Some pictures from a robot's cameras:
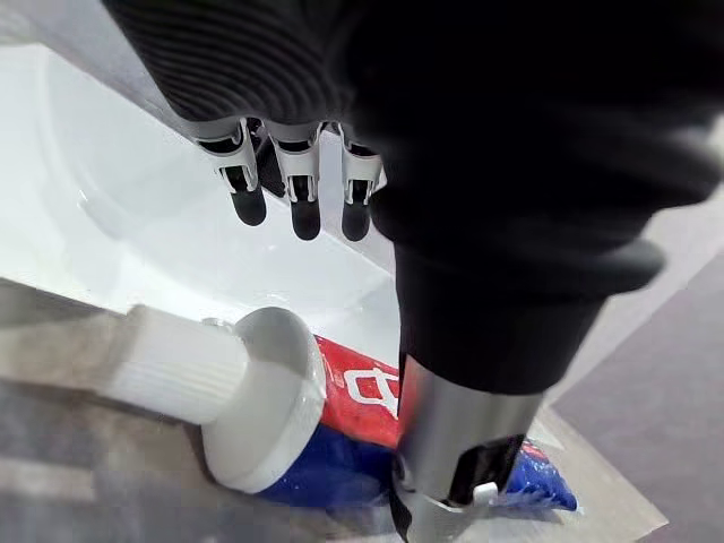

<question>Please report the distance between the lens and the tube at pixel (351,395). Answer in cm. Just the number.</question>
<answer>11.5</answer>
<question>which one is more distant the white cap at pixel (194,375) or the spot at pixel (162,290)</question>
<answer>spot at pixel (162,290)</answer>
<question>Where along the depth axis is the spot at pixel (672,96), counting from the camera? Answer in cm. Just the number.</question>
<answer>4.3</answer>
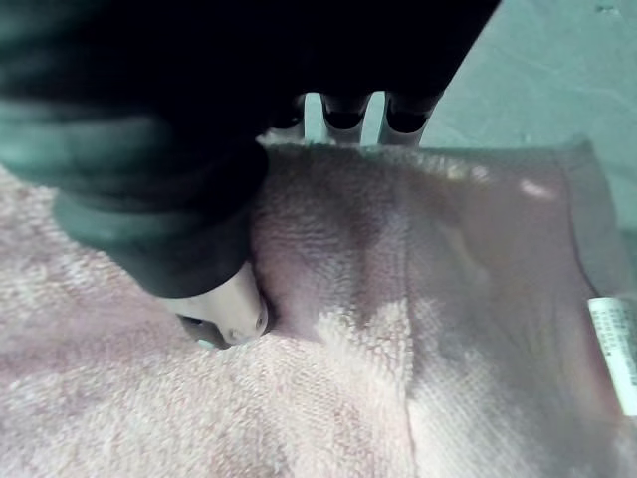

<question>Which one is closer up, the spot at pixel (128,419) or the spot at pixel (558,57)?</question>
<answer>spot at pixel (128,419)</answer>
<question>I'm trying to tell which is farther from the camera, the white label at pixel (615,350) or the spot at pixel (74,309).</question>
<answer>white label at pixel (615,350)</answer>
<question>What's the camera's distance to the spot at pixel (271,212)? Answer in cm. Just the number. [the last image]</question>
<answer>9.6</answer>
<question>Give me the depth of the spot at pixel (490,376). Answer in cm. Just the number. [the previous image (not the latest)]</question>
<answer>6.9</answer>
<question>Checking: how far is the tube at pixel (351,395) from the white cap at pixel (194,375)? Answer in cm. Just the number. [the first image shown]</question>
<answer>5.0</answer>
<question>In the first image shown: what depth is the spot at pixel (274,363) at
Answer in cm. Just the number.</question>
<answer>9.6</answer>
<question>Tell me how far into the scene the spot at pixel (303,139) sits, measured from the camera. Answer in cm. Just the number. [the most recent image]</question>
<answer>10.7</answer>
